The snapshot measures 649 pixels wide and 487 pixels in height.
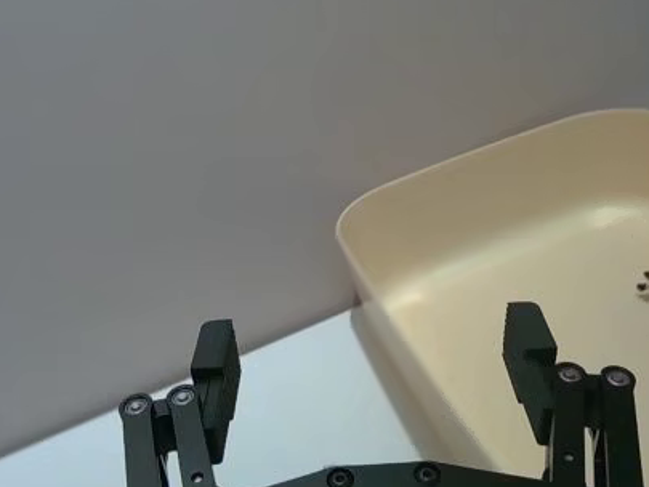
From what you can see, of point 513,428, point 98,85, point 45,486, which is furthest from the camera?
point 45,486

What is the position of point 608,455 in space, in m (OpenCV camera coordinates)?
(0.063, 0.047, 0.141)

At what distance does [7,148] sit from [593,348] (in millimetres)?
344

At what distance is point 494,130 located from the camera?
440mm

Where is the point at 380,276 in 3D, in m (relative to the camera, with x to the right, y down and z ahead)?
(0.038, 0.022, 0.432)

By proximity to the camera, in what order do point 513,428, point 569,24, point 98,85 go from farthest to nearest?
point 569,24
point 98,85
point 513,428

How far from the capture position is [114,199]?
1.222 ft

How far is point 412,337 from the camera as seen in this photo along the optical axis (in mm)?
401

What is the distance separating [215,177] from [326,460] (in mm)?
176

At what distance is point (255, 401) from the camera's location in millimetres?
403

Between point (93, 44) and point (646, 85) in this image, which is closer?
point (93, 44)

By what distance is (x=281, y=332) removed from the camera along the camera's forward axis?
1.477ft

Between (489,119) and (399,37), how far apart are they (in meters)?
0.09

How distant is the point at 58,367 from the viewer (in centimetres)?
40.5

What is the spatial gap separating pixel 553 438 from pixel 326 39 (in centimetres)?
28.8

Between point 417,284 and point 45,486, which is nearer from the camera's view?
point 45,486

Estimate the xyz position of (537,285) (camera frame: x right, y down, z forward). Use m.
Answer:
(0.142, 0.028, 0.418)

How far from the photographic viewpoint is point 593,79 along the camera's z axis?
449 millimetres

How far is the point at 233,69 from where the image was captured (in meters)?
0.36

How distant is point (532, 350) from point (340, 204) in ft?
0.88

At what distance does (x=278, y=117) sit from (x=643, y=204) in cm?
27.1

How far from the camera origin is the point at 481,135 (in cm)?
43.9
